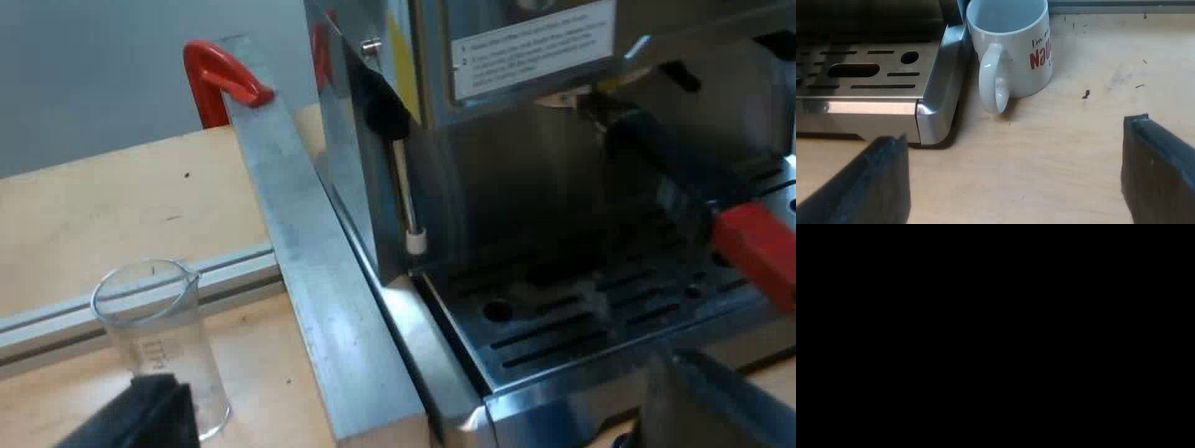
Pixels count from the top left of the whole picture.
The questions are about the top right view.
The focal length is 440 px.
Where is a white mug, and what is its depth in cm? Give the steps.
Location: (1011, 47)
Edge pixels: (976, 53), (1051, 39)
Size in the image = sqrt((1051 - 976)**2 + (53 - 39)**2) = 76 px
Physical size ~ 7.7 cm
Depth = focal length * physical size / size in the image = 440 * 7.7 / 76 = 44.6 cm
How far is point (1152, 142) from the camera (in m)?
0.098
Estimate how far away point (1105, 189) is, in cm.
38.7
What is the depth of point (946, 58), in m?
0.454
